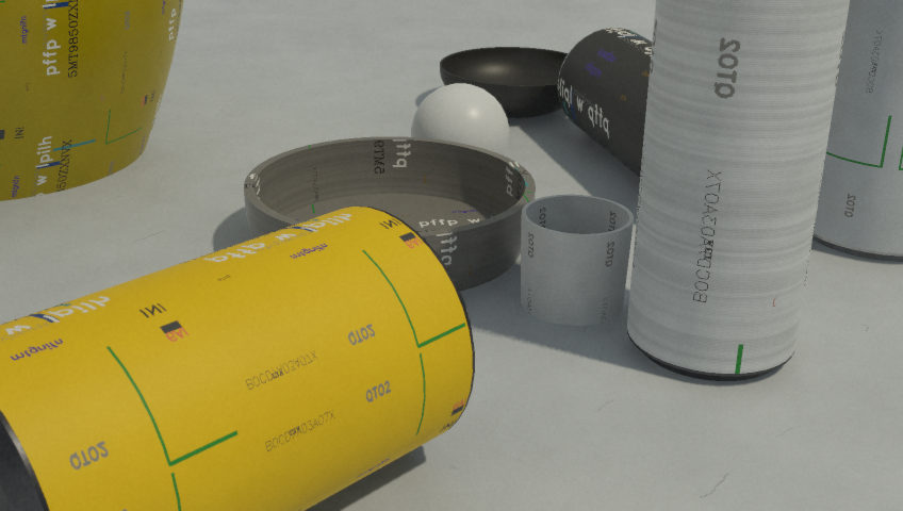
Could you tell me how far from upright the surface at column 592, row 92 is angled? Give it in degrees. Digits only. 16
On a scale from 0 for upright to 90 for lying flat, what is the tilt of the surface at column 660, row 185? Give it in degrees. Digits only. 0
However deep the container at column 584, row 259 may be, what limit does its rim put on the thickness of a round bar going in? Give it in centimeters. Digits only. 3
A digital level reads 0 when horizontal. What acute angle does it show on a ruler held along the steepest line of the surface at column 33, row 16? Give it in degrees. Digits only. 81
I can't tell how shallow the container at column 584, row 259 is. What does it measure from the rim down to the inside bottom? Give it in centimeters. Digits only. 3
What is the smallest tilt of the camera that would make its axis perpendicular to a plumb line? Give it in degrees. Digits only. 24
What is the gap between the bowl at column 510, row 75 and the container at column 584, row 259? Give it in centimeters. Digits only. 18
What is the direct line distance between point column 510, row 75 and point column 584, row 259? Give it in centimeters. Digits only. 29
